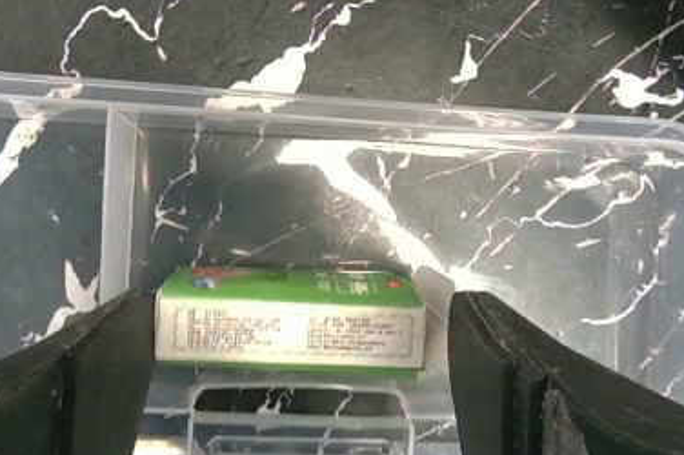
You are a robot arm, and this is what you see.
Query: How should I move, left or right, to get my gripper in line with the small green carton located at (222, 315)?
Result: Left
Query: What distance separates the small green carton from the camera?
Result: ~14.4 cm
